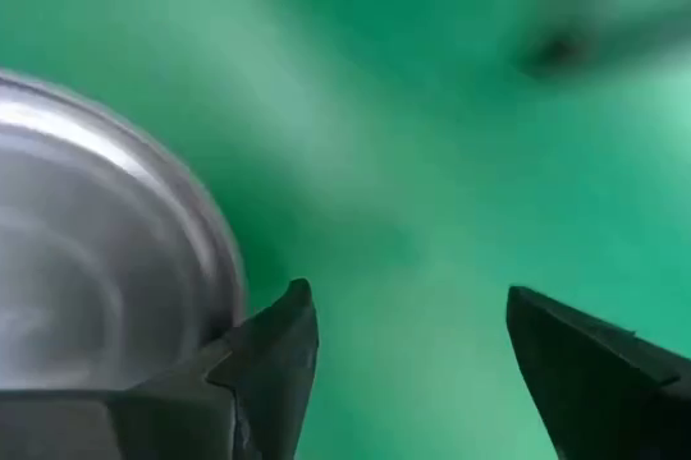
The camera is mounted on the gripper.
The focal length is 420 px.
1. Would you say the silver-lidded can at (105, 288) is less than 3cm from the gripper's fingertips? Yes or no?
no
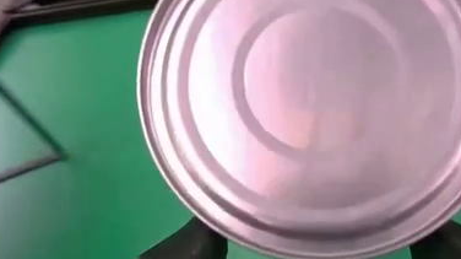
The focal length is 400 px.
2. Would you say the silver tin at (327, 71) is less than 8cm from the gripper's fingertips? Yes or no?
yes
